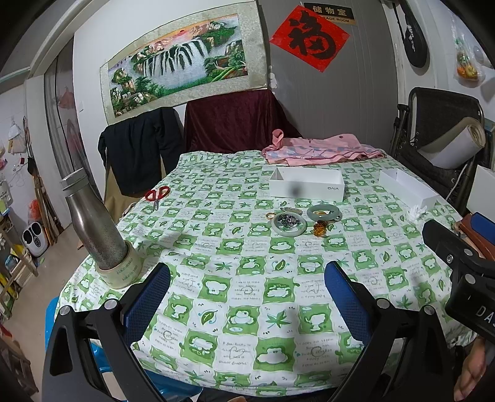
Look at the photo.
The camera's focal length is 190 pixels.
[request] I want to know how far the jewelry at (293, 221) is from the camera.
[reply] 373 mm
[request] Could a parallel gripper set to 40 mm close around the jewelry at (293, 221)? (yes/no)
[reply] no
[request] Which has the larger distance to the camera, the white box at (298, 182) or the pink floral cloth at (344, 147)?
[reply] the pink floral cloth
